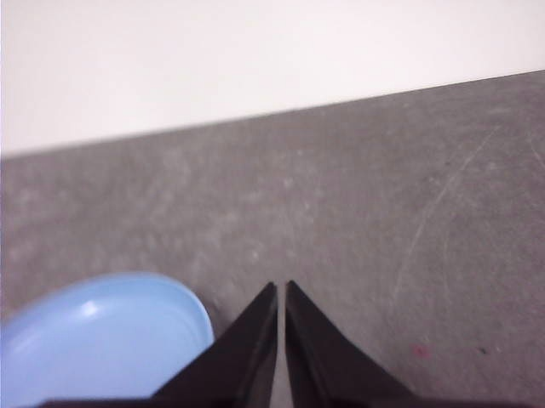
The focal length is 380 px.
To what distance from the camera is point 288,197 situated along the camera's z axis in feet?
1.449

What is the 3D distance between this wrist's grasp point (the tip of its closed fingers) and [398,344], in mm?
167

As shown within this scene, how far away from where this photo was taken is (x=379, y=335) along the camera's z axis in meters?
0.264

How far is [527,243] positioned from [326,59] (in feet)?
1.479

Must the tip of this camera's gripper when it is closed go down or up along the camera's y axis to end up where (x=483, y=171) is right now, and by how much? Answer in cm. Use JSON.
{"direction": "up", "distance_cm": 6.4}

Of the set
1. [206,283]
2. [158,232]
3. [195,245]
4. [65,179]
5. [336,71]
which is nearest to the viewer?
[206,283]

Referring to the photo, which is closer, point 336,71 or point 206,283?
point 206,283

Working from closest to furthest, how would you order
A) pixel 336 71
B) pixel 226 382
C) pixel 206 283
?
pixel 226 382 → pixel 206 283 → pixel 336 71

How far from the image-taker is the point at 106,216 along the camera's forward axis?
477mm

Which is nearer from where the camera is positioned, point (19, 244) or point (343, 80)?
point (19, 244)

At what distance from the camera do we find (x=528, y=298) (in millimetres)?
268

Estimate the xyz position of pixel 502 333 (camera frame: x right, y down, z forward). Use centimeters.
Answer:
(14.4, 8.5, 24.9)

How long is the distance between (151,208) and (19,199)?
0.243 m

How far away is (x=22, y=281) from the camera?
389mm

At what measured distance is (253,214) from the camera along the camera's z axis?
42.2cm

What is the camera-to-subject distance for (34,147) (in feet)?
2.465

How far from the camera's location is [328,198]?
1.395 ft

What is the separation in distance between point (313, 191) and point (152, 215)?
0.636 feet

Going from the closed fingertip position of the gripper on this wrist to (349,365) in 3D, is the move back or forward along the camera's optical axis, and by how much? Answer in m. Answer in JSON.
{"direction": "back", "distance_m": 0.048}

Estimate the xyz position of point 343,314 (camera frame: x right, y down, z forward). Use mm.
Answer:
(47, 83, 284)

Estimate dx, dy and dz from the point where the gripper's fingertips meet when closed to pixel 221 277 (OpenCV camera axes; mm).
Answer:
(-52, 37, 220)

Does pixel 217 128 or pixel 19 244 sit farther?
pixel 217 128

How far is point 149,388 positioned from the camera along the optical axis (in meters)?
0.256

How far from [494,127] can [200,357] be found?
52.9 cm

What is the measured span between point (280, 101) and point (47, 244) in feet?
1.419

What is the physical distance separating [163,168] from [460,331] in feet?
1.494

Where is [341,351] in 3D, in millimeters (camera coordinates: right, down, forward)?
(13, 31, 80)
